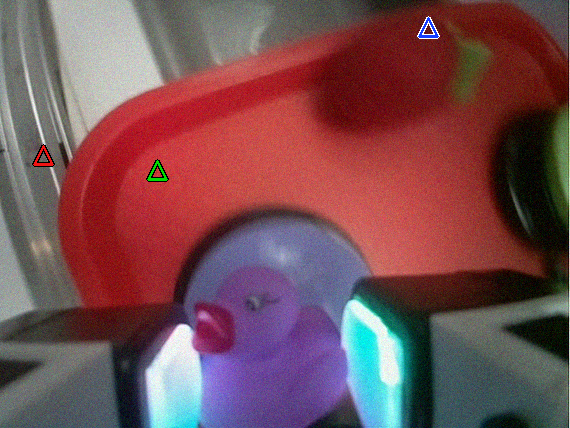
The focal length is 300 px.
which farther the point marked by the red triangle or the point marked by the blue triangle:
The point marked by the red triangle
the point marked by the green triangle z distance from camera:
14.5 cm
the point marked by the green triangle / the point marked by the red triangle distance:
5.6 cm
